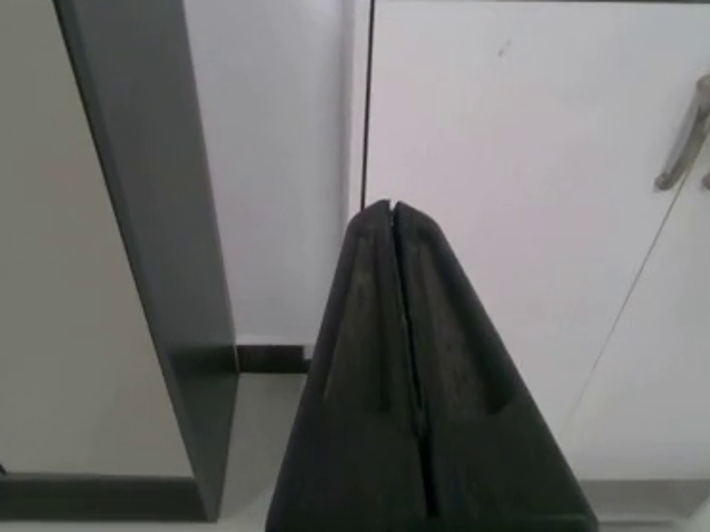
The spot at (300, 35) is at a depth of 74.7 centimetres.
The spot at (20, 231) is at a depth of 56.5 centimetres.
The spot at (382, 189) is at a depth of 54.0 centimetres.
The spot at (651, 492) is at a depth of 99.6 centimetres.
